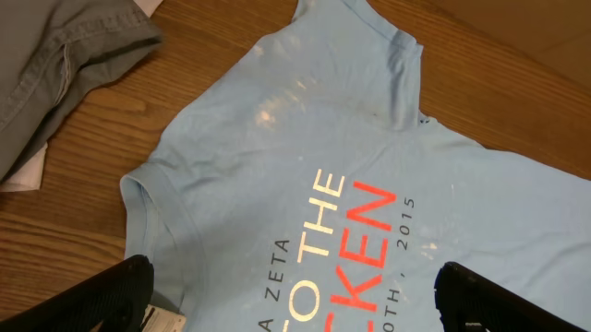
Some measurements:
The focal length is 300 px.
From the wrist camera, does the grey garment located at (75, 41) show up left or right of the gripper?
Left
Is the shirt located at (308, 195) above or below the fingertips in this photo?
Above
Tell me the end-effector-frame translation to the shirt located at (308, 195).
0.013 m to the right, 0.092 m down and 0.197 m forward
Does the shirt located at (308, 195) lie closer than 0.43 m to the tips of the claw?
Yes
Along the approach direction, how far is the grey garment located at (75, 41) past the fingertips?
0.158 m
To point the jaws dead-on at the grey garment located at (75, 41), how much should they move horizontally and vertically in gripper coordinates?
0.157 m to the left and 0.059 m up
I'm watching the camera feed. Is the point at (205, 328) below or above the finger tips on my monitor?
Below
